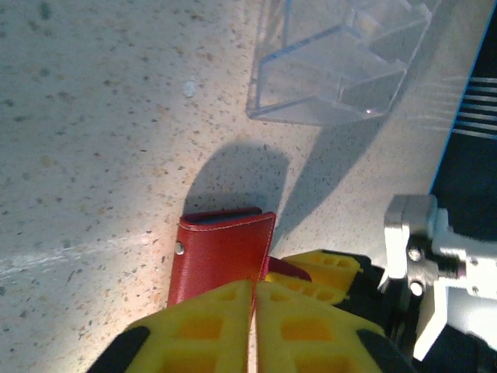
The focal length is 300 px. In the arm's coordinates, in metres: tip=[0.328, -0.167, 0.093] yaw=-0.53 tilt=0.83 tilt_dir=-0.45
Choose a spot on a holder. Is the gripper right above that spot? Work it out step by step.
Holder: pixel (221, 252)
Going straight down, the gripper lands at: (126, 210)
Offset right in the image ≈ 0.044 m
Offset up in the image ≈ -0.040 m
Image right, in the arm's axes = (cos(yaw), sin(yaw)) = (cos(-0.53), sin(-0.53)) = (0.863, -0.506)
Image up, in the arm's axes = (-sin(yaw), cos(yaw)) = (0.506, 0.863)
Move = offset right · image right + offset up · image up = 0.044 · (0.863, -0.506) + (-0.040) · (0.506, 0.863) = (0.018, -0.057) m
Goal = tip + move = (0.328, -0.167) + (0.018, -0.057) = (0.346, -0.224) m
Distance to move = √(0.018² + (-0.057)²) = 0.060 m
Lined up (within 0.02 m)? 0.060 ≥ 0.02, so no
